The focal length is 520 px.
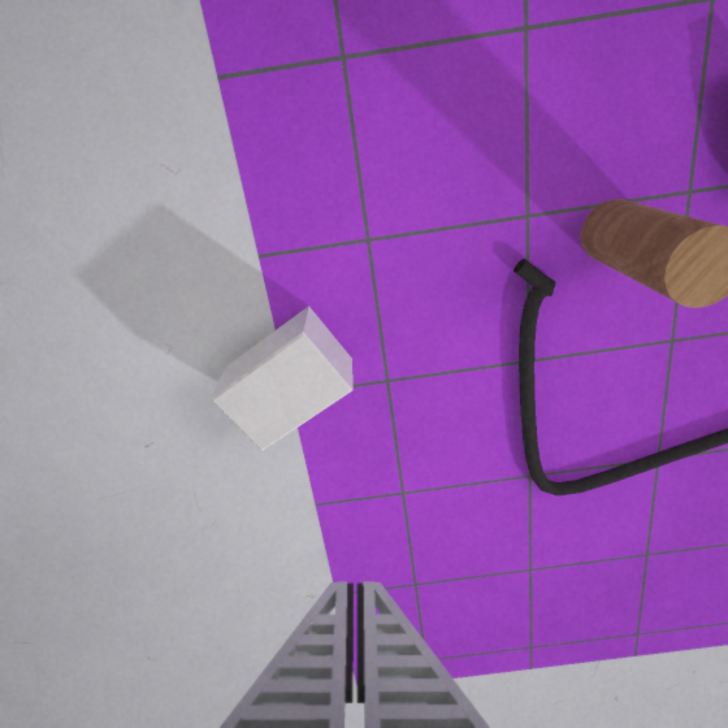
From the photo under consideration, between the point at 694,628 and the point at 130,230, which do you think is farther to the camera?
the point at 694,628

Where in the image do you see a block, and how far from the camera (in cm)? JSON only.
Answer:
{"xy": [285, 380], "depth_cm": 16.9}

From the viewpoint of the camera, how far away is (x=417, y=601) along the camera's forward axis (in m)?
0.252

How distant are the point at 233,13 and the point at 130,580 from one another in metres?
0.233

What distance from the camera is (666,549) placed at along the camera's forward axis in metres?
0.243

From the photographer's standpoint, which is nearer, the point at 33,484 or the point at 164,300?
the point at 164,300

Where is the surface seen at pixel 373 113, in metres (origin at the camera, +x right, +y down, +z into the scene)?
(0.003, -0.079, 0.162)

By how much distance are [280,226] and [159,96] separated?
0.052 metres

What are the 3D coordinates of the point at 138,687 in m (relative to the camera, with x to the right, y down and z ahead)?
(-0.119, 0.170, 0.272)

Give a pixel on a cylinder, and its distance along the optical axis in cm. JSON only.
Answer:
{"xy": [661, 250], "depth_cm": 13.5}

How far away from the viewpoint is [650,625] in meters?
0.264

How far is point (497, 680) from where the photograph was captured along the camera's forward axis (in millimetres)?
279

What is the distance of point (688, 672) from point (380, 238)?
0.954 feet

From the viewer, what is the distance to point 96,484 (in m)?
0.217

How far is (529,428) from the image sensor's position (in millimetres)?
206

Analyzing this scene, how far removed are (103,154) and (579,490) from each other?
0.719 feet

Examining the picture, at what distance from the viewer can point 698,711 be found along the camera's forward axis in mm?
296

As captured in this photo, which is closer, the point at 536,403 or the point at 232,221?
the point at 232,221

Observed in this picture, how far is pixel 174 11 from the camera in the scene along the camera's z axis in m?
0.149
